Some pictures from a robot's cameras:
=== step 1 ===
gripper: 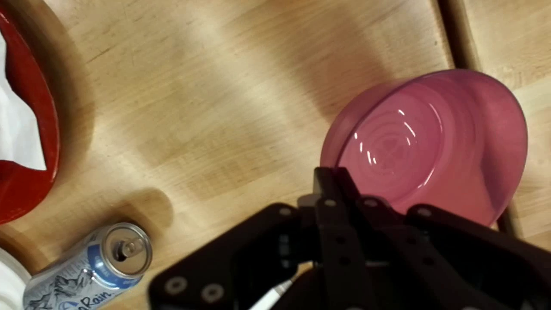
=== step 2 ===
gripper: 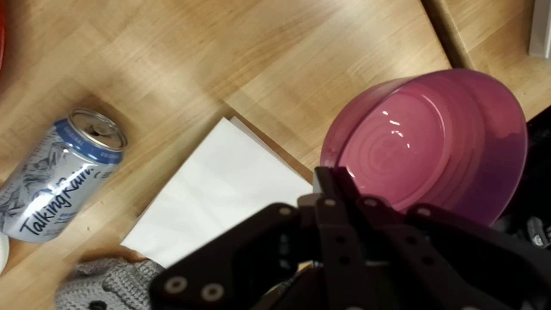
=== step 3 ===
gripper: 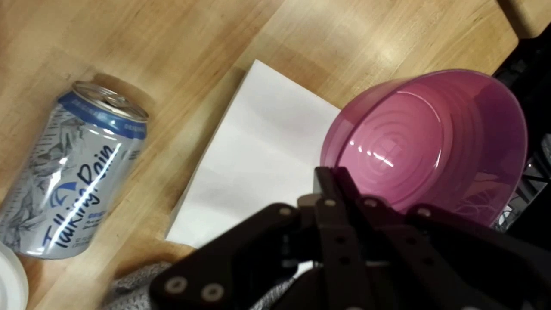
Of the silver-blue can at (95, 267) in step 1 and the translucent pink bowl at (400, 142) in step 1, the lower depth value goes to the translucent pink bowl.
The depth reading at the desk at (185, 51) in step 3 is 10.3 inches.
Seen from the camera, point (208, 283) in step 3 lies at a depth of 3.3 inches.
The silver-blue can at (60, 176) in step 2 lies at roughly 10.2 inches from the camera.
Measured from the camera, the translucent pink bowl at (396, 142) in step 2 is 8.3 inches away.
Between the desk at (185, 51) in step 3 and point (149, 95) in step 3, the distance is 1.9 inches.
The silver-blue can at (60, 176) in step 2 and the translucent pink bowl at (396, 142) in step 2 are 10.3 inches apart.
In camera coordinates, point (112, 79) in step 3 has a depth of 10.0 inches.
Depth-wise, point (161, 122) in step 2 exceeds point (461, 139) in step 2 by 4.2 inches.
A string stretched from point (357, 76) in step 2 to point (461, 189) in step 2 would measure 6.4 inches.
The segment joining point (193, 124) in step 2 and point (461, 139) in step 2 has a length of 9.5 inches.
